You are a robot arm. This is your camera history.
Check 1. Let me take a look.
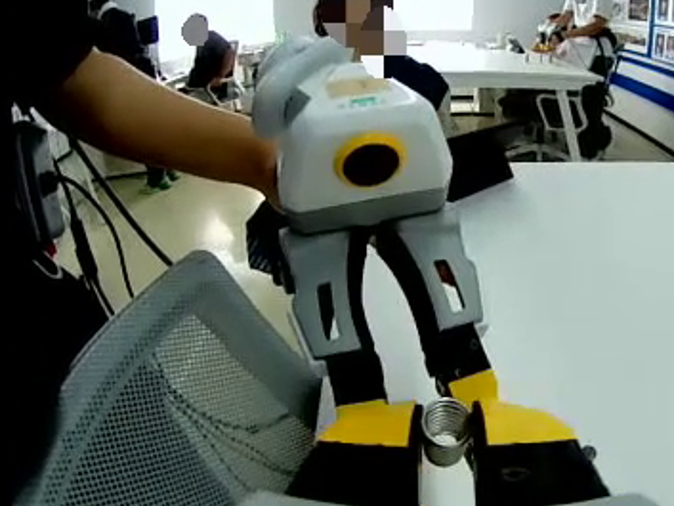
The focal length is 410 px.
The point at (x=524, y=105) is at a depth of 219.1 cm.
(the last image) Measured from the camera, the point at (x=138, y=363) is 25.1 cm away.
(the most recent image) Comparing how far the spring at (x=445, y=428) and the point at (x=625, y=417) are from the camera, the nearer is the spring at (x=445, y=428).
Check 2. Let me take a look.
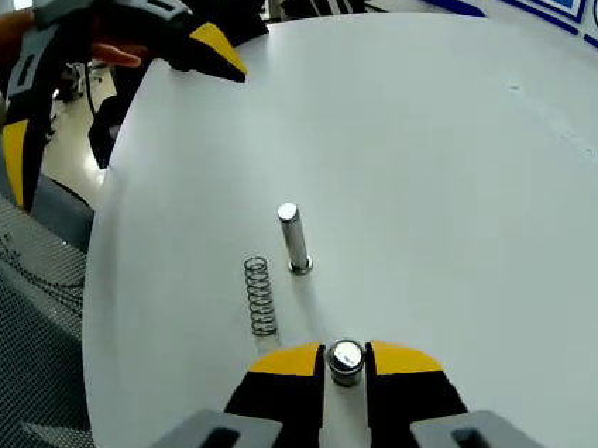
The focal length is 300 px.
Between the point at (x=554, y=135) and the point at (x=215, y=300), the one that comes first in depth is the point at (x=215, y=300).
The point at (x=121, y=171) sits 30.1 cm from the camera.
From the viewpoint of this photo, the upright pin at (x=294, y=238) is 17.0 cm away.
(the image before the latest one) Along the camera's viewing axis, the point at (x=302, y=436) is 34.9 cm out.
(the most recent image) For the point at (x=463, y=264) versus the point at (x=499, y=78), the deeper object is the point at (x=499, y=78).
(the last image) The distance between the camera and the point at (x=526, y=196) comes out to 21.4 cm.
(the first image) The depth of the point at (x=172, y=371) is 27.3 cm.
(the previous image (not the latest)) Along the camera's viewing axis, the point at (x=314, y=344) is 16.8 cm out.
